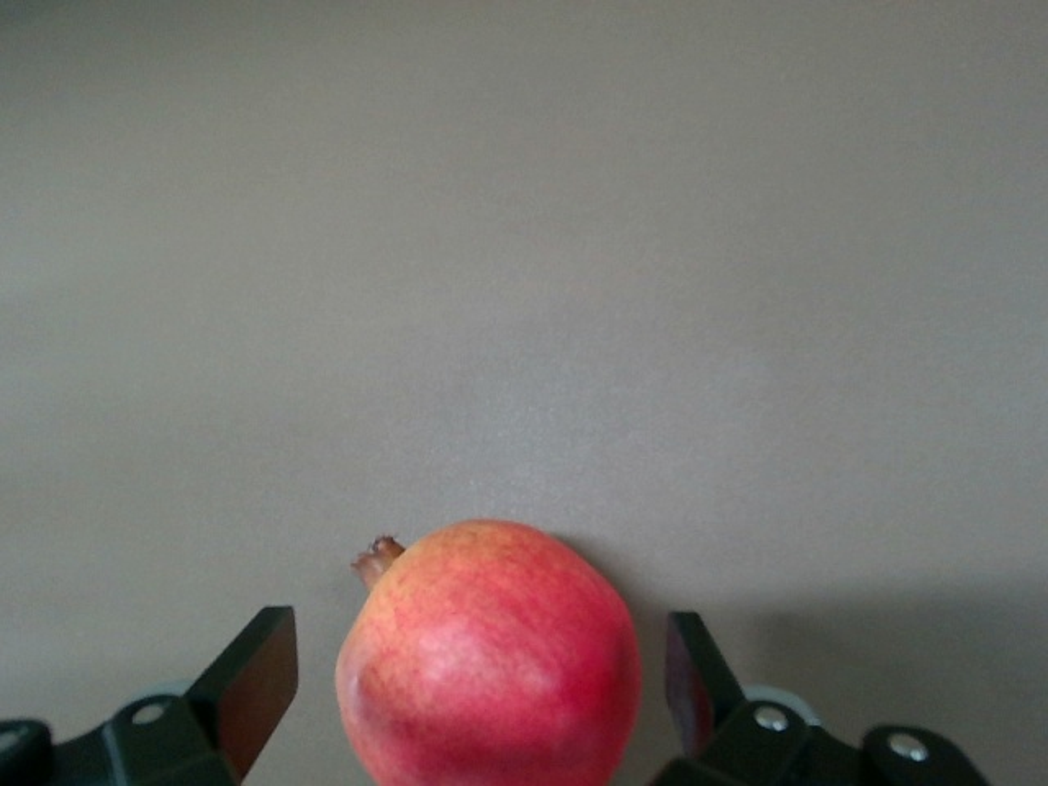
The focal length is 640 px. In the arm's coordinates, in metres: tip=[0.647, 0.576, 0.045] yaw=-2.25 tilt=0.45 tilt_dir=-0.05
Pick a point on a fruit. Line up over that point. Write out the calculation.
Fruit: pixel (488, 655)
Where the gripper would land: (486, 626)
Offset right in the picture ≈ 0.008 m
Offset up in the picture ≈ -0.004 m
Picture right, in the arm's axes = (cos(yaw), sin(yaw)) = (cos(-2.25), sin(-2.25)) = (-0.628, -0.778)
Picture up, in the arm's axes = (-sin(yaw), cos(yaw)) = (0.778, -0.628)
Move = offset right × picture right + offset up × picture up = 0.008 × (-0.628, -0.778) + (-0.004) × (0.778, -0.628) = (-0.008, -0.004) m
Target = tip + move = (0.647, 0.576) + (-0.008, -0.004) = (0.639, 0.572) m
Length of the move = √((-0.008)² + (-0.004)²) = 0.009 m
Lined up already (within 0.02 m)? 0.009 < 0.02, so yes
